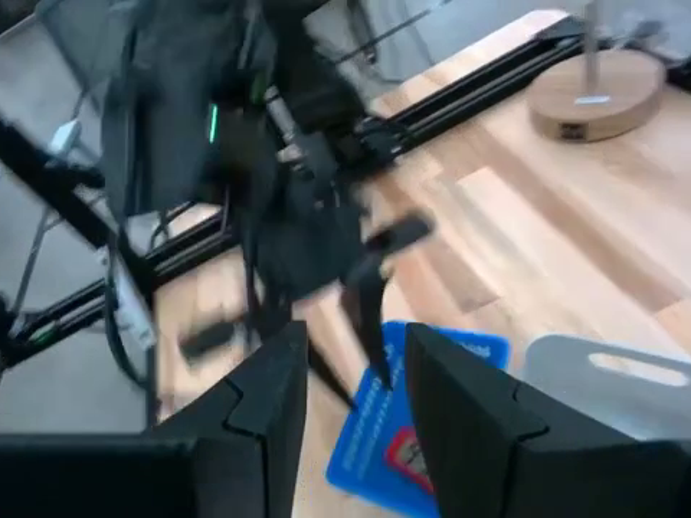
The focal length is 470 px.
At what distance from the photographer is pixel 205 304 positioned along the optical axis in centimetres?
63.9

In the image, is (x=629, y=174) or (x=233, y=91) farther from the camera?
(x=629, y=174)

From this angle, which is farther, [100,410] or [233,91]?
[100,410]

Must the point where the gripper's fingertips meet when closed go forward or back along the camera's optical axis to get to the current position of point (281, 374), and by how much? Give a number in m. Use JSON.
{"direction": "back", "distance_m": 0.034}

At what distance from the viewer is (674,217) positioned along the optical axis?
18.64 inches

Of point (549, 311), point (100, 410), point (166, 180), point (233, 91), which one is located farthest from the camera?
point (100, 410)

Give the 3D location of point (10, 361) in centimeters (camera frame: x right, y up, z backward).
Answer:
(-53.1, -16.3, -69.9)

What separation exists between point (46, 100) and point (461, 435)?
5359 mm

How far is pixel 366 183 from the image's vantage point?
68.3 cm

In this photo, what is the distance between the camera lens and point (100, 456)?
3.4 cm

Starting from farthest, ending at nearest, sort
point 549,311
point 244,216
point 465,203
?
point 465,203 > point 549,311 > point 244,216

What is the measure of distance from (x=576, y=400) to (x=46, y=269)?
2.983 metres

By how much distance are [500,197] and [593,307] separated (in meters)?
0.178

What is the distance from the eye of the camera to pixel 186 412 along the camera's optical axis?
0.204ft

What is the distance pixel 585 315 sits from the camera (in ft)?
1.451

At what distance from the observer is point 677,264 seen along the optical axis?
1.453 feet

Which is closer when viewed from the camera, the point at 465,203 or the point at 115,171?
the point at 115,171

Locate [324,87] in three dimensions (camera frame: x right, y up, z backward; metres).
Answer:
(-0.026, 0.208, -0.565)

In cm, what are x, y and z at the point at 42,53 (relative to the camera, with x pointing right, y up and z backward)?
(-298.1, 201.9, -436.7)

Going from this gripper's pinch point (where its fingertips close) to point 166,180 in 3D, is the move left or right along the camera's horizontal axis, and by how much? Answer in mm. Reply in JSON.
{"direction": "left", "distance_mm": 89}

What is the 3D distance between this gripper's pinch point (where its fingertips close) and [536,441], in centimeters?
5.5

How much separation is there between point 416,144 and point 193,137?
0.519 m

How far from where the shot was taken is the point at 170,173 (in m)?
0.219

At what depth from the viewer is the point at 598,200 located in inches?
20.44

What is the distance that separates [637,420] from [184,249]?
0.604m

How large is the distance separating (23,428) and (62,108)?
11.362 feet

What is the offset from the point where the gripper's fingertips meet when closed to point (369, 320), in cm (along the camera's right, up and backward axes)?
(1.2, -2.1, -19.7)
